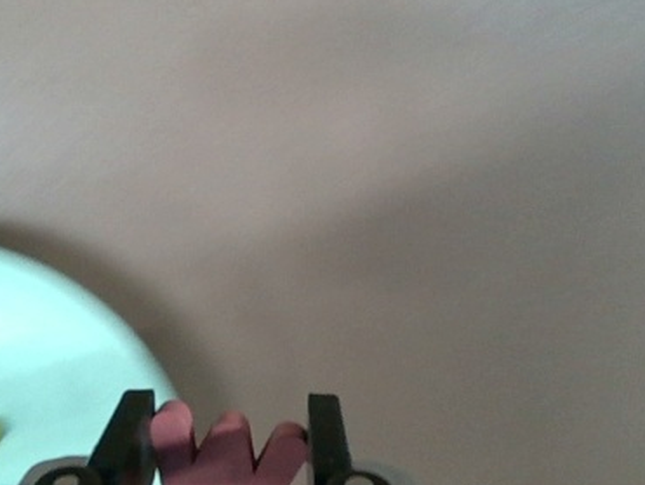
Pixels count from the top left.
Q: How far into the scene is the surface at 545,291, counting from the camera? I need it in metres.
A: It's about 0.291 metres away.
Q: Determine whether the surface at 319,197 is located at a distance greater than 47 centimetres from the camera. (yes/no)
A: No
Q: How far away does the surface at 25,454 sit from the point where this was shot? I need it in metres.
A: Looks like 0.268 metres.
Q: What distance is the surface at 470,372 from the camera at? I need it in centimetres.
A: Estimated at 29.4 centimetres.
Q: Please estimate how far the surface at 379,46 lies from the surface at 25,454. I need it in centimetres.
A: The distance is about 21.5 centimetres.
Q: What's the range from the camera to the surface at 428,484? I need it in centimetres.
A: 30.2 centimetres, roughly.
